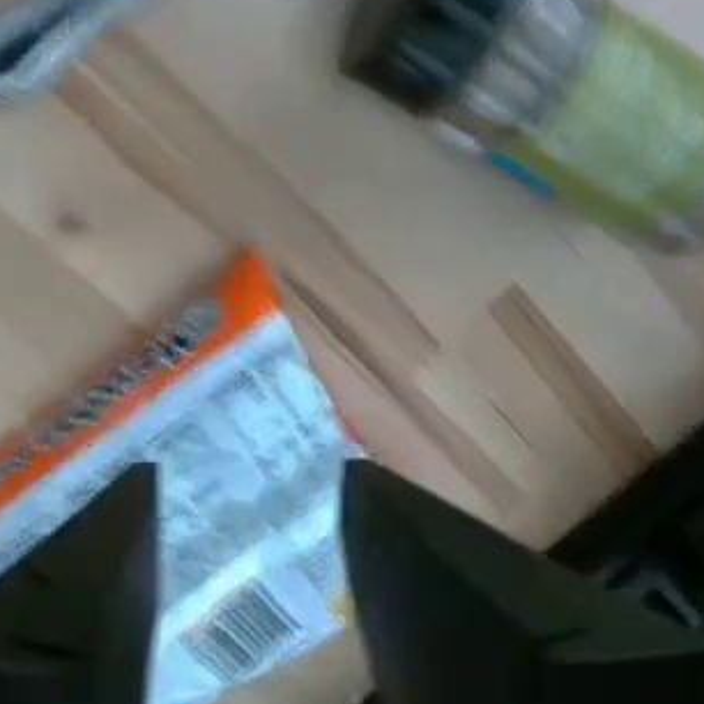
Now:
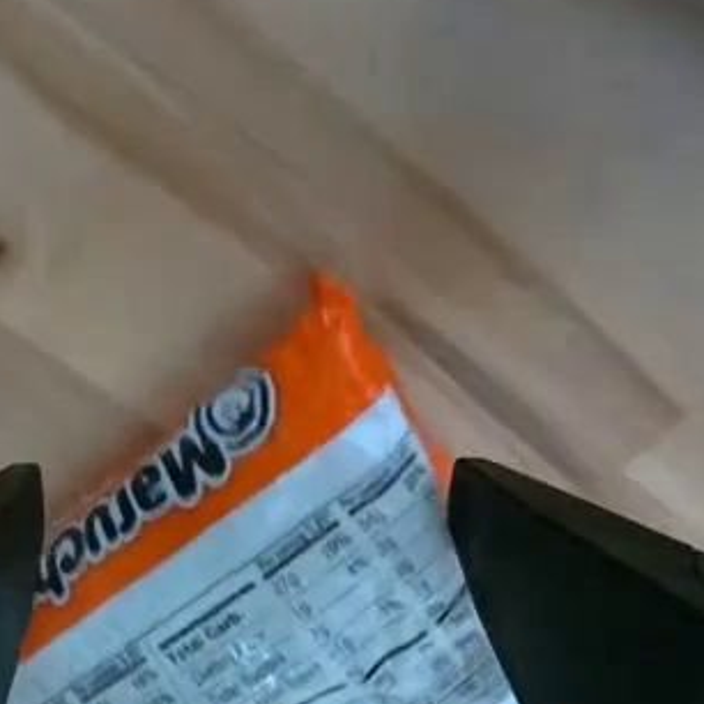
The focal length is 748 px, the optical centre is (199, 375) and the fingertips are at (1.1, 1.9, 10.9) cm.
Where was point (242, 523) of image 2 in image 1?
[200, 375]
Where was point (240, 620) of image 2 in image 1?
[194, 426]
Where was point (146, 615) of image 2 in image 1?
[148, 429]
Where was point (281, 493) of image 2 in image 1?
[223, 360]
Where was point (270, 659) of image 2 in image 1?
[211, 449]
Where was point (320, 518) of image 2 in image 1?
[243, 372]
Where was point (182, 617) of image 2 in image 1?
[162, 426]
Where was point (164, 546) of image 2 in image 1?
[154, 389]
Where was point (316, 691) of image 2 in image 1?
[236, 470]
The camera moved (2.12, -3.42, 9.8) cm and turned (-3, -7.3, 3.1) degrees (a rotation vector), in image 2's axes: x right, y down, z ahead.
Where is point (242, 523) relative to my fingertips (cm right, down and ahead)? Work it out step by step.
Same point in image 1: (200, 375)
Lens distortion: small
Corrected for the turn = (200, 375) rotated by (3, 7.3, -3.1) degrees = (295, 333)
Disparity in y = 333 - 523 = -190 px
Pixels from centre = 333 - 375 = -42 px
Depth = (focal length * move down - pixels from centre * move ahead) / disparity = (748 * (-3.42) - (-42) * 9.8) / (-190) = (-2558.16 - (-411.6)) / (-190) = -2146.56 / (-190) = 11.3 cm
Right of the camera = (x - centre x) * depth / focal length = (242 - 199) * 11.3 / 748 = 0.6 cm
Down from the camera = (y - centre y) * depth / focal length = (523 - 375) * 11.3 / 748 = 2.2 cm
From the fingertips = (right, down, depth) - fingertips = (0.6, 2.2, 11.3) - (1.1, 1.9, 10.9) = (-0.5, 0.3, 0.4) cm
Between the fingers? yes
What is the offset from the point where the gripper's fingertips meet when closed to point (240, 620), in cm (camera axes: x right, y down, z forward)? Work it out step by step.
Same point in image 1: (194, 426)
Lens distortion: small
Corrected for the turn = (194, 426) rotated by (3, 7.3, -3.1) degrees = (291, 385)
Disparity in y = 385 - 620 = -235 px
Pixels from centre = 385 - 375 = 10 px
Depth = (focal length * move down - pixels from centre * move ahead) / disparity = (748 * (-3.42) - 10 * 9.8) / (-235) = (-2558.16 - 98) / (-235) = -2656.16 / (-235) = 11.3 cm
Right of the camera = (x - centre x) * depth / focal length = (240 - 199) * 11.3 / 748 = 0.6 cm
Down from the camera = (y - centre y) * depth / focal length = (620 - 375) * 11.3 / 748 = 3.7 cm
From the fingertips = (right, down, depth) - fingertips = (0.6, 3.7, 11.3) - (1.1, 1.9, 10.9) = (-0.5, 1.8, 0.4) cm
Between the fingers? no
